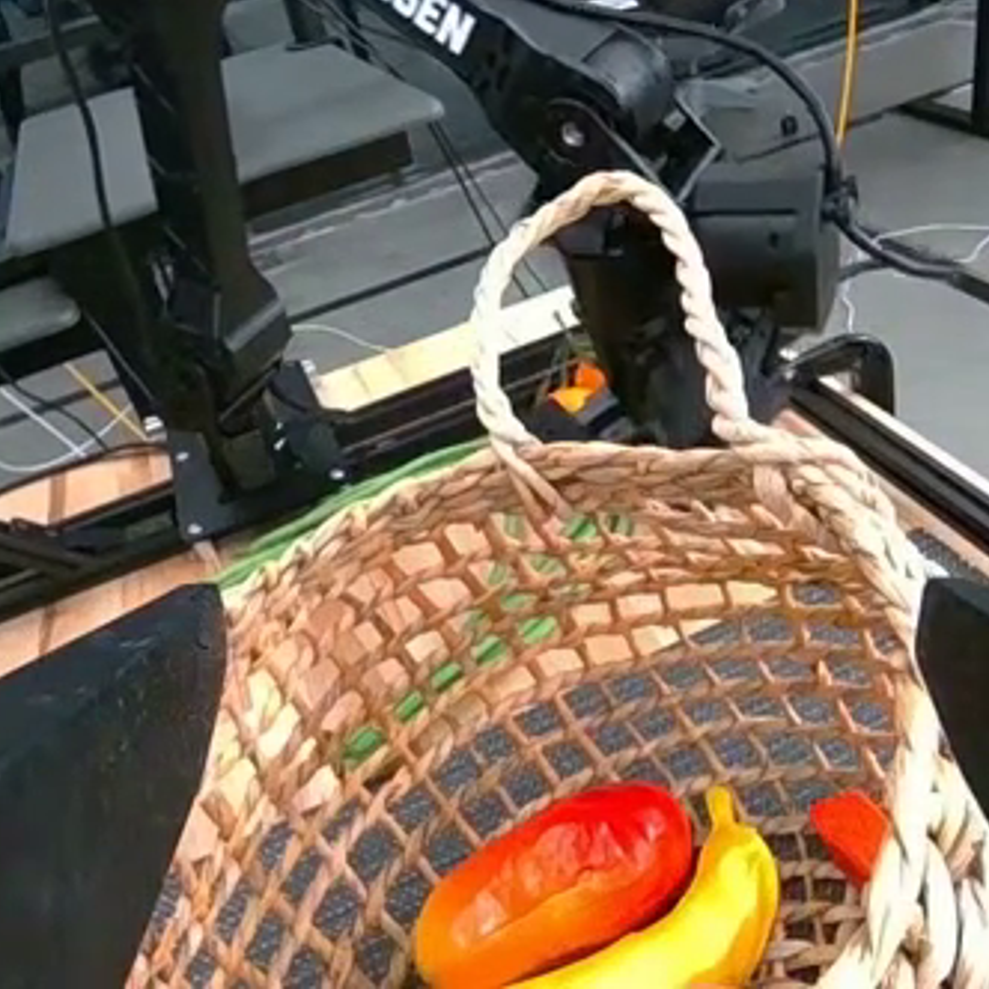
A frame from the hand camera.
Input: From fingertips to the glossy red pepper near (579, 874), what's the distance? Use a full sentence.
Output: Distance from the claw tips to the glossy red pepper near (579, 874) is estimated at 268 mm.
